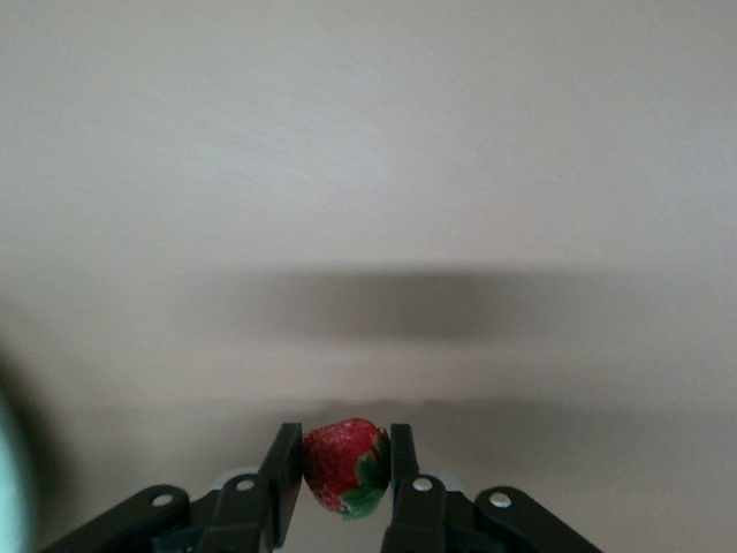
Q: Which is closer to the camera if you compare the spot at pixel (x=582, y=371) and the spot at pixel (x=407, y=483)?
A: spot at pixel (x=407, y=483)
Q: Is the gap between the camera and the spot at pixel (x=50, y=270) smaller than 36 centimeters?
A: Yes.
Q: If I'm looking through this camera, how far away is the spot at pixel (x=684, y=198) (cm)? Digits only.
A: 18.3
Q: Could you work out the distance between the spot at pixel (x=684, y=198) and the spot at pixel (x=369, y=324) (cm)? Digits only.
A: 14.1
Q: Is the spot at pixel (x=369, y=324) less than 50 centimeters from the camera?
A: Yes.
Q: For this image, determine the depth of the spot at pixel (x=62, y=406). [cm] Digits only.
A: 19.4
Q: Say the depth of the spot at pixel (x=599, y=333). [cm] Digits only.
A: 19.0
